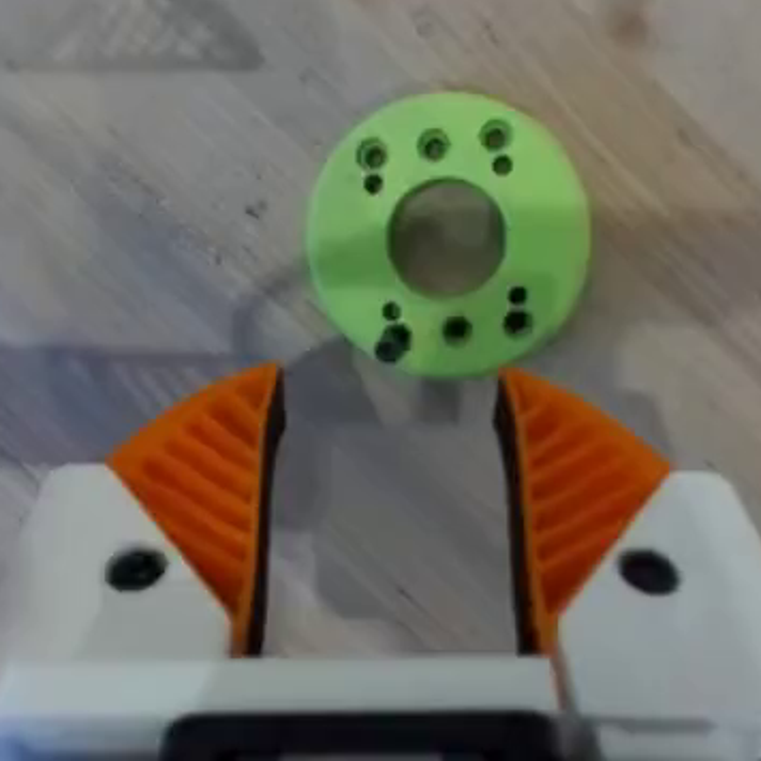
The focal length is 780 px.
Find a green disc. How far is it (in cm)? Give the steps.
Location: (443, 137)
Endpoints: (447, 92), (447, 377)
Span in the image = 377 − 92 = 285 px
Physical span ≈ 8.7 cm
Distance from the camera = focal length × physical span ÷ span in the image = 780 × 8.7 ÷ 285 = 23.8 cm
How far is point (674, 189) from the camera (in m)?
0.25
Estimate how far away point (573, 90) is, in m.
0.25
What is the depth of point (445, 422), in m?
0.27
